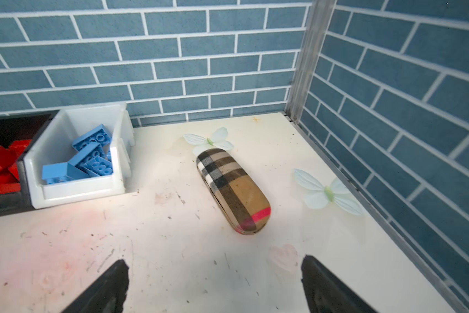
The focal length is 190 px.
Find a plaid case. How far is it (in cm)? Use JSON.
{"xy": [243, 203], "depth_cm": 26.0}
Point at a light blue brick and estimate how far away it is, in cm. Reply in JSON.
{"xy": [236, 20], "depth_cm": 38.6}
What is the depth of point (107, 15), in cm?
36.3
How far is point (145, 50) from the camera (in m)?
0.41
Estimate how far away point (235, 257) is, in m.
0.24
